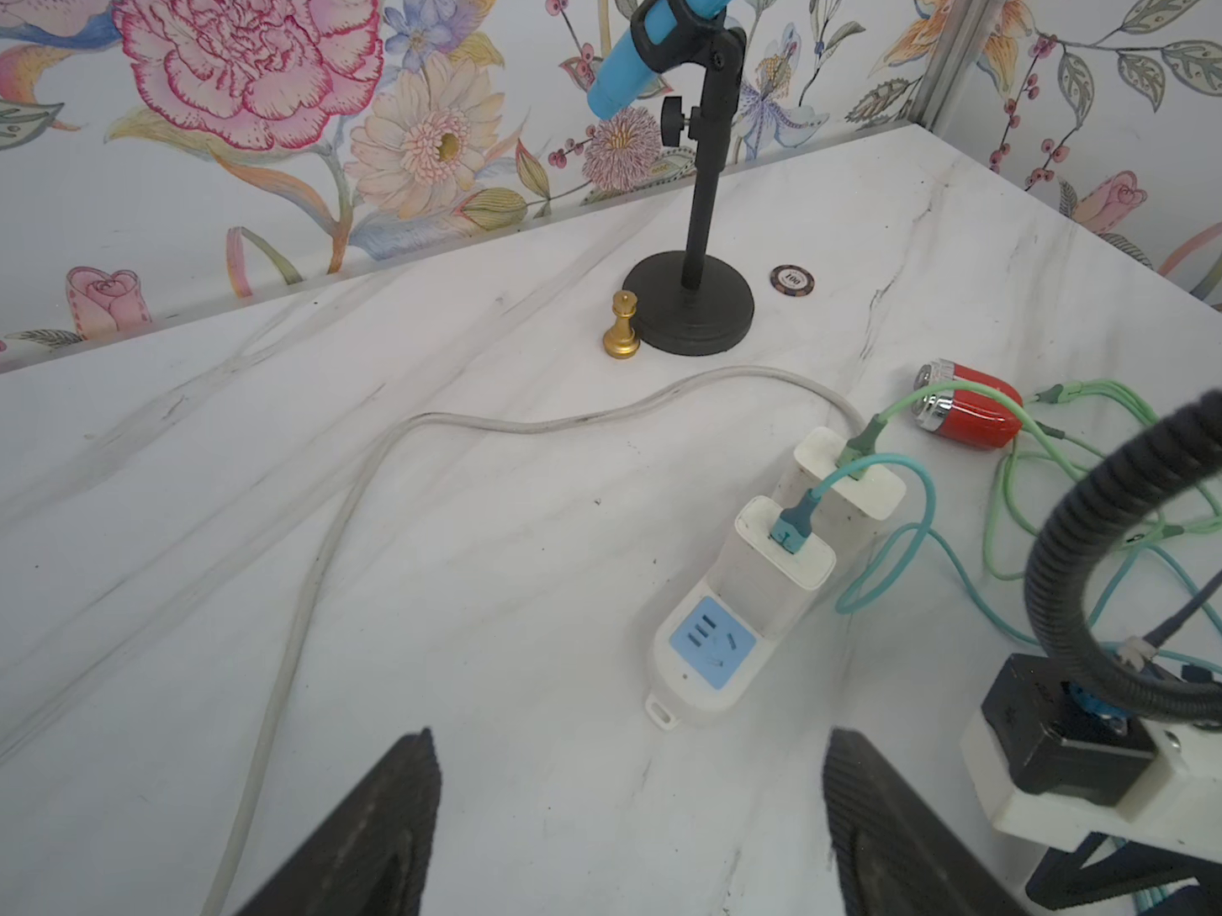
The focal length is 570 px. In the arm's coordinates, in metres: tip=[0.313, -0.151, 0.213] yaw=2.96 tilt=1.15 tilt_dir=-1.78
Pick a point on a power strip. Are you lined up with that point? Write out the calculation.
Power strip: at (708, 652)
Where the gripper would land if lowered vertically: (601, 873)
Error right in the image ≈ 0.050 m
Error up in the image ≈ 0.083 m
Image right, in the arm's axes = (cos(yaw), sin(yaw)) = (cos(2.96), sin(2.96)) = (-0.984, 0.181)
Image up, in the arm's axes = (-sin(yaw), cos(yaw)) = (-0.181, -0.984)
Move = error right × image right + error up × image up = 0.050 × (-0.984, 0.181) + 0.083 × (-0.181, -0.984) = (-0.064, -0.073) m
Target = tip + move = (0.313, -0.151) + (-0.064, -0.073) = (0.249, -0.224) m
Length of the move = √((-0.064)² + (-0.073)²) = 0.097 m
Lined up (within 0.02 m)? 0.097 ≥ 0.02, so no
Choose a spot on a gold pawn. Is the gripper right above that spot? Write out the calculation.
Gold pawn: at (621, 327)
Where the gripper would land if lowered vertically: (601, 873)
Error right in the image ≈ 0.003 m
Error up in the image ≈ 0.316 m
Image right, in the arm's axes = (cos(yaw), sin(yaw)) = (cos(2.96), sin(2.96)) = (-0.984, 0.181)
Image up, in the arm's axes = (-sin(yaw), cos(yaw)) = (-0.181, -0.984)
Move = error right × image right + error up × image up = 0.003 × (-0.984, 0.181) + 0.316 × (-0.181, -0.984) = (-0.060, -0.310) m
Target = tip + move = (0.313, -0.151) + (-0.060, -0.310) = (0.253, -0.461) m
Length of the move = √((-0.060)² + (-0.310)²) = 0.316 m
Lined up (within 0.02 m)? 0.316 ≥ 0.02, so no
